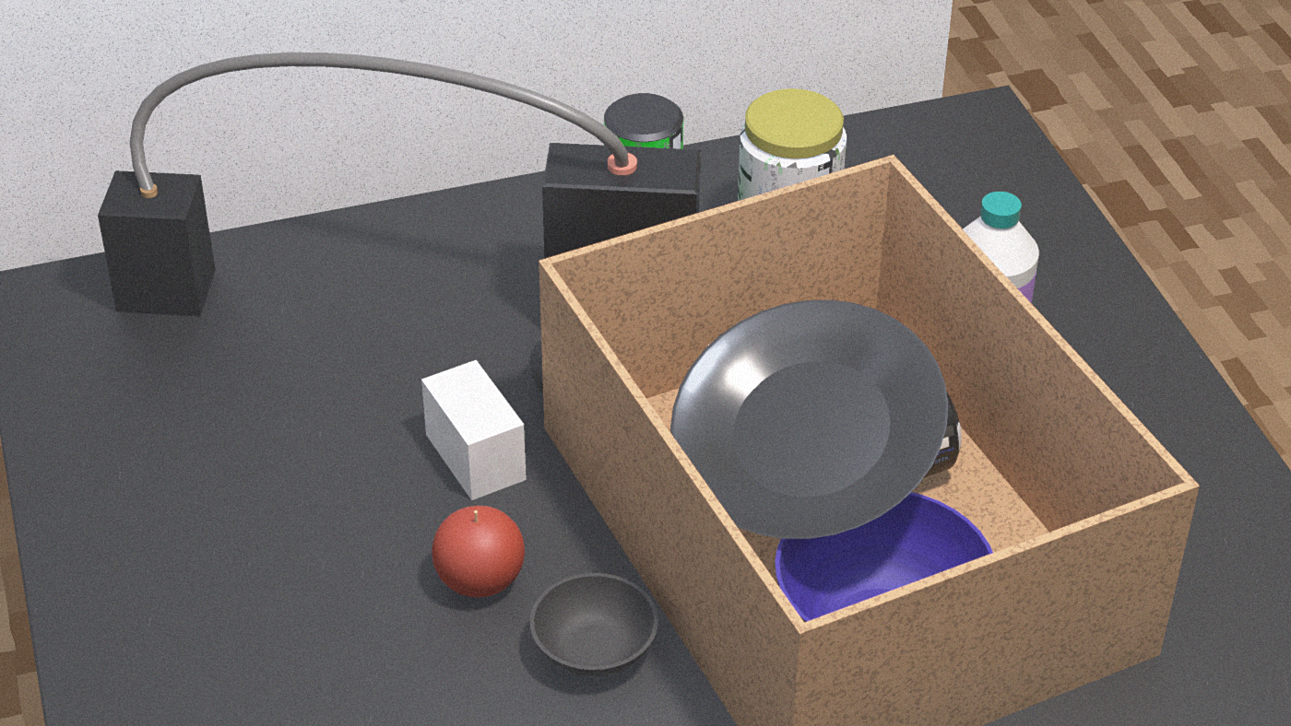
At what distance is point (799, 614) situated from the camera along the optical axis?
1597 millimetres

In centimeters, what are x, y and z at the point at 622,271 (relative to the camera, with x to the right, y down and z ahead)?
(-1.7, -6.9, 174.5)

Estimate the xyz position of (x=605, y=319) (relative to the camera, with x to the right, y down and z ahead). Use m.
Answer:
(-0.030, -0.033, 1.769)

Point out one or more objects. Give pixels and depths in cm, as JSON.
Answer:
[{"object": "block", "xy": [474, 429], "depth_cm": 173.8}, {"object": "plate", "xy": [811, 417], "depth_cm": 170.0}]

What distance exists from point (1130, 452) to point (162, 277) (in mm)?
793

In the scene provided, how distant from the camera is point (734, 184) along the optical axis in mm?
2055

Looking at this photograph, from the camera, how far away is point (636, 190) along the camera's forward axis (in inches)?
70.87

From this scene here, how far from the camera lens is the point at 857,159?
2082 millimetres

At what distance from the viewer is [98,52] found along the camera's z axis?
2.037 metres

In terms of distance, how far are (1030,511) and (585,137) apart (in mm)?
699

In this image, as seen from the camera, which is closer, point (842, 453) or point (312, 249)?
point (842, 453)

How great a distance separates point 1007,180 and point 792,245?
1.091 feet

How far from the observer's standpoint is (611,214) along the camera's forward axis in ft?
5.961

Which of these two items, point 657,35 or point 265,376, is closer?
point 265,376

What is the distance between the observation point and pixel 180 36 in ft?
6.732

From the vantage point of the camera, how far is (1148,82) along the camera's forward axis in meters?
3.496

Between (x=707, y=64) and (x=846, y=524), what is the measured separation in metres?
0.745

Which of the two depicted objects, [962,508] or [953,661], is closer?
[953,661]
